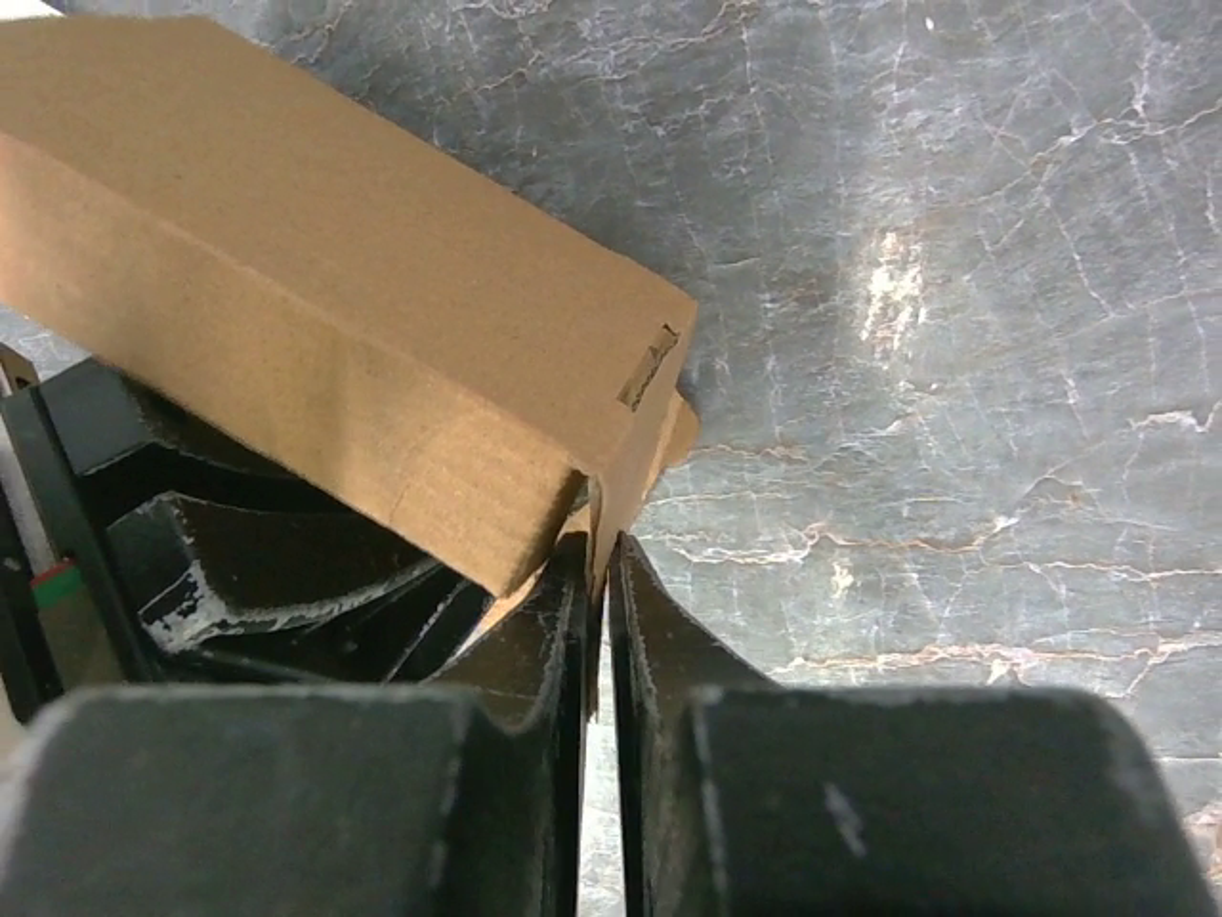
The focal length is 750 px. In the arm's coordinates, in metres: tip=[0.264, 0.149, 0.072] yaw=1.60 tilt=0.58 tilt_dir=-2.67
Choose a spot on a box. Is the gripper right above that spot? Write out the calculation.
Box: at (291, 266)
Going straight down, the gripper lands at: (649, 462)
Gap right in the picture ≈ -0.034 m
Gap up in the picture ≈ 0.059 m
Picture right, in the arm's axes = (cos(yaw), sin(yaw)) = (cos(1.60), sin(1.60)) = (-0.029, 1.000)
Picture up, in the arm's axes = (-sin(yaw), cos(yaw)) = (-1.000, -0.029)
Move = gap right × picture right + gap up × picture up = -0.034 × (-0.029, 1.000) + 0.059 × (-1.000, -0.029) = (-0.058, -0.036) m
Target = tip + move = (0.264, 0.149) + (-0.058, -0.036) = (0.206, 0.113) m
Length of the move = √((-0.058)² + (-0.036)²) = 0.068 m
Lined up (within 0.02 m)? 0.068 ≥ 0.02, so no
